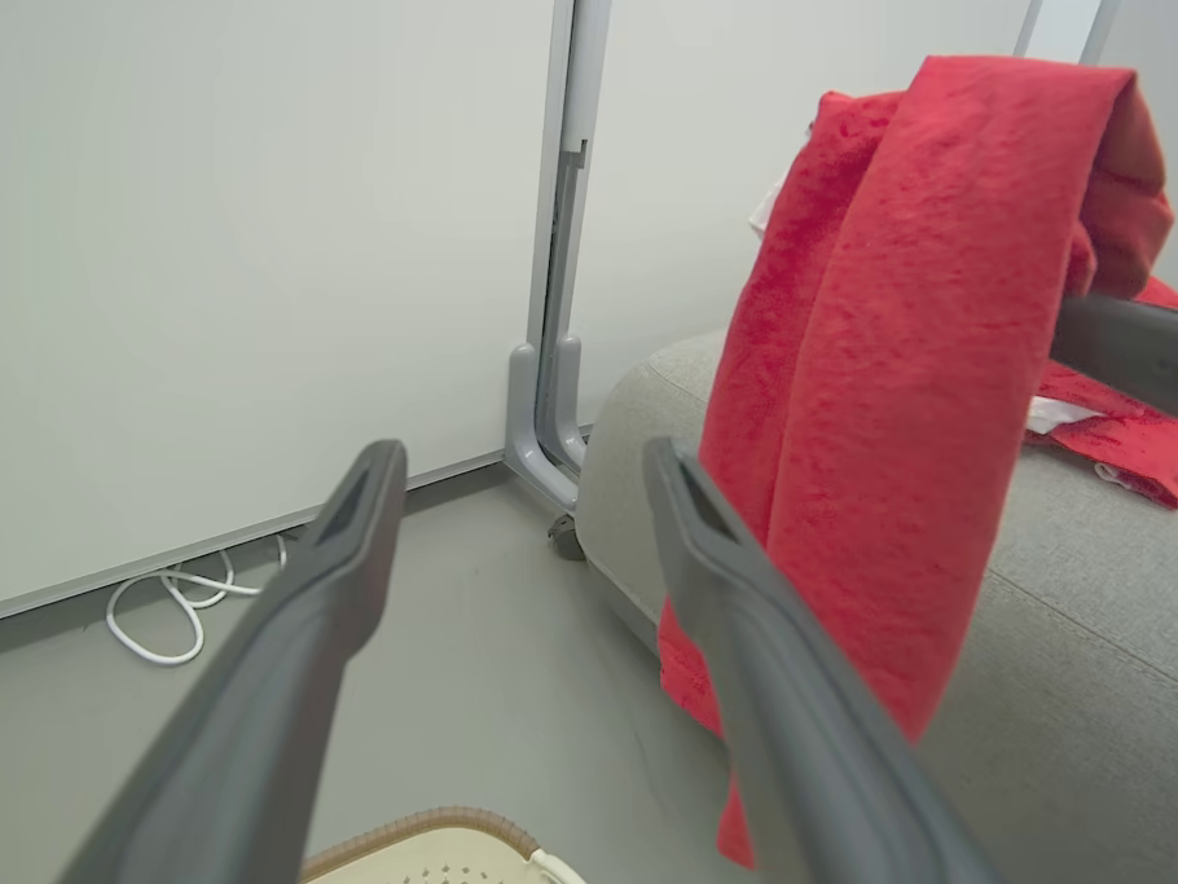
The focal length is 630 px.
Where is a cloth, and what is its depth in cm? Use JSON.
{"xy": [968, 205], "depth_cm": 15.9}
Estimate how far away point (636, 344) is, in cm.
97.6
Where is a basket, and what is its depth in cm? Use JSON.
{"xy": [451, 852], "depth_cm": 39.0}
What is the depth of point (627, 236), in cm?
86.1
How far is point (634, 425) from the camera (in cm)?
58.5
